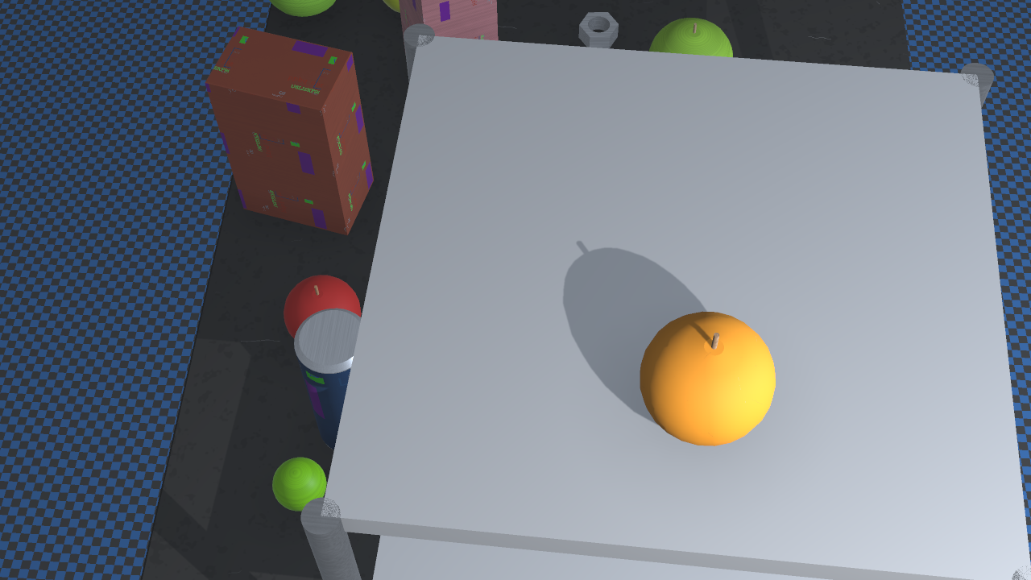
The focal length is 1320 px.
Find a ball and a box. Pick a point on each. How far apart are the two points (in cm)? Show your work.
Ball: at (298, 482), depth ≈ 96.4 cm
Box: at (292, 128), depth ≈ 102.7 cm
Gap across the image ≈ 26.7 cm
Depth gap = 102.7 − 96.4 = 6.3 cm
Straight-line distance = √(gap across the image² + depth gap²) = √(26.7² + 6.3²) = 27.4 cm
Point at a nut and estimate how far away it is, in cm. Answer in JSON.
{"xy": [598, 23], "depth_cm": 125.5}
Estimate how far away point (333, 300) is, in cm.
103.1
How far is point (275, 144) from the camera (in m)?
1.052
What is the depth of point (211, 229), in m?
1.930
